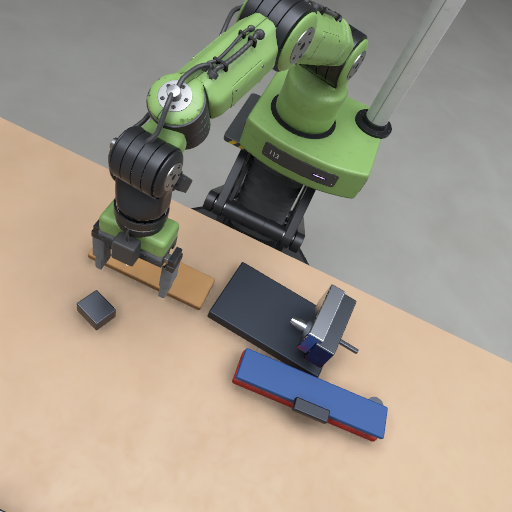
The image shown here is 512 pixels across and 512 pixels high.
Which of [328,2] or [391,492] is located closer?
[391,492]

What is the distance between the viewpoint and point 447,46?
11.238 ft

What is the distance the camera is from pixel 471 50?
3.496 metres

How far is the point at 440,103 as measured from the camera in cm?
296.7

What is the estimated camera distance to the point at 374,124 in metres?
1.058

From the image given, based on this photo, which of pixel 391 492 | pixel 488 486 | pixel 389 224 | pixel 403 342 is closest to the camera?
pixel 391 492

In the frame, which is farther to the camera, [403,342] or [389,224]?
[389,224]

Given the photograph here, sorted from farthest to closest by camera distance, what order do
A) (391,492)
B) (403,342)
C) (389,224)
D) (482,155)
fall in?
(482,155) > (389,224) > (403,342) > (391,492)

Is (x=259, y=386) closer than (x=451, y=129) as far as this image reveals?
Yes

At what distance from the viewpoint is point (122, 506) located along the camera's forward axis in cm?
64.9

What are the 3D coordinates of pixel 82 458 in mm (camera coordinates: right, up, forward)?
(-244, -284, 668)

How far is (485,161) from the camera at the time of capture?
2751 mm

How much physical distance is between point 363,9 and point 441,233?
1.970 meters

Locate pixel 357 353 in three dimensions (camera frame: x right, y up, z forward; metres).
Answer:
(0.189, -0.182, 0.885)

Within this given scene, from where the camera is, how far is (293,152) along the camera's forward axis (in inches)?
38.46

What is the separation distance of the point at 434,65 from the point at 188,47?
170.7 centimetres

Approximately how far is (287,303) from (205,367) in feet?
0.634

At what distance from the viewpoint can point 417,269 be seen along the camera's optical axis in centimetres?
213.1

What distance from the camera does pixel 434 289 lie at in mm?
2092

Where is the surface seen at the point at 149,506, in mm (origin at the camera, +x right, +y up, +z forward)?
(-147, -347, 658)

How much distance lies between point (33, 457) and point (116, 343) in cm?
19.6

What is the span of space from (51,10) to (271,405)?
8.089ft

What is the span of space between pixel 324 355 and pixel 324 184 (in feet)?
1.317
